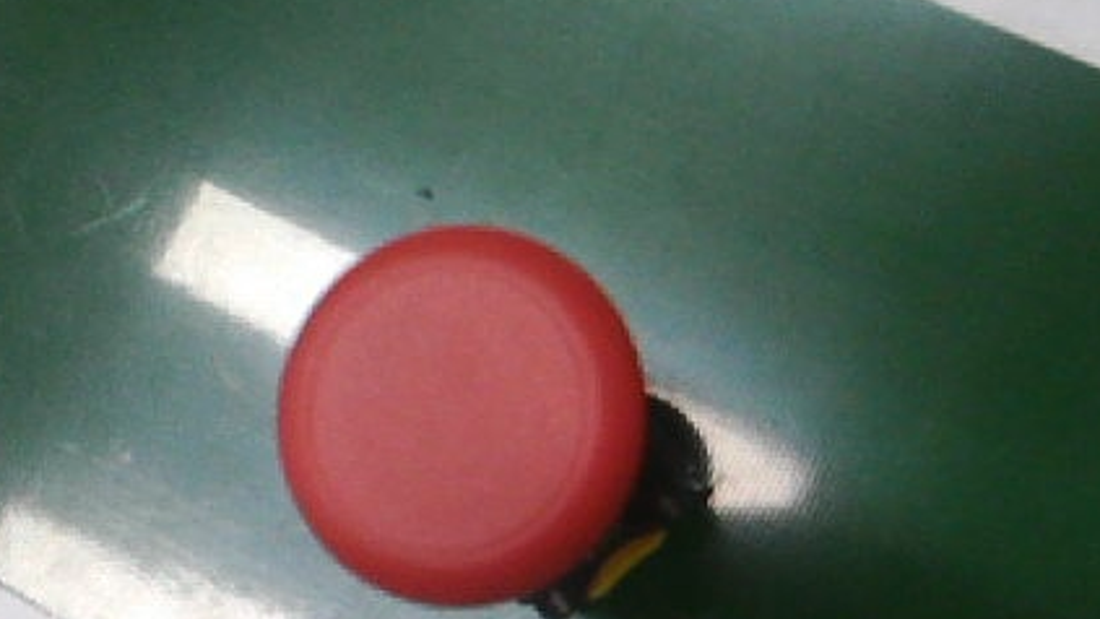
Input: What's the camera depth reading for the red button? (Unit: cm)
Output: Roughly 11 cm.
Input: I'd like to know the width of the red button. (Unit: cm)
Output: Roughly 3 cm.
